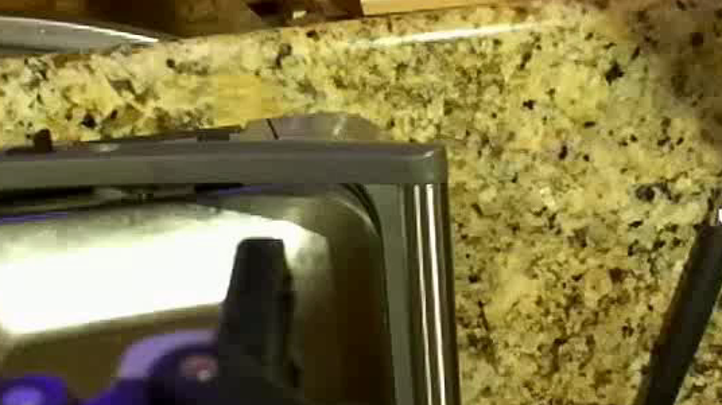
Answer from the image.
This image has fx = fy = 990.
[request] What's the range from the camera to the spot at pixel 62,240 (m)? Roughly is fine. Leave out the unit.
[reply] 0.44
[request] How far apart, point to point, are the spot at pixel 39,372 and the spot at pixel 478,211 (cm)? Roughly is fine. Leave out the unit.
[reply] 29
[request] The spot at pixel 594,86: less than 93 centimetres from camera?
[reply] Yes.
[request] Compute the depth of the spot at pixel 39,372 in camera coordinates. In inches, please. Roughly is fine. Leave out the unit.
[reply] 16
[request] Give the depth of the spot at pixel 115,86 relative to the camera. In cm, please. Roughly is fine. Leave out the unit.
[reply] 55
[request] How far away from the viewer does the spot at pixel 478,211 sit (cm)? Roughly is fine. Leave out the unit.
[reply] 60
